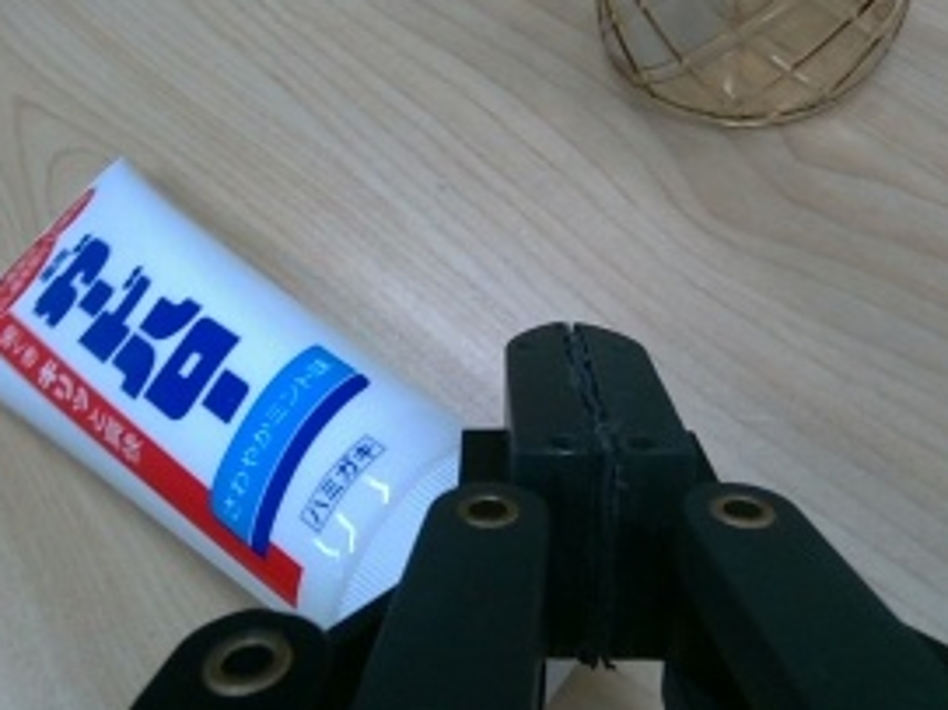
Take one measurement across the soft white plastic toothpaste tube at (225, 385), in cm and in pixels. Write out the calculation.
True size ≈ 4.7 cm
Edge pixels: (135, 501), (292, 300)
Size in pixels = √((292 - 135)² + (501 - 300)²) = 255 px
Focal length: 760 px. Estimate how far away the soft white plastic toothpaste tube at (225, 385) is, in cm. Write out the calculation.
Depth = focal length · true size / size in pixels = 760 · 4.7 / 255 = 14.0 cm
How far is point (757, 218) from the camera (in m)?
0.164
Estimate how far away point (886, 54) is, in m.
0.182
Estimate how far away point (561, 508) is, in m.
0.079
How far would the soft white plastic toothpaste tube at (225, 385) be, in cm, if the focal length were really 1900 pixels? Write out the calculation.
Depth = focal length · true size / size in pixels = 1900 · 4.7 / 255 = 35.0 cm
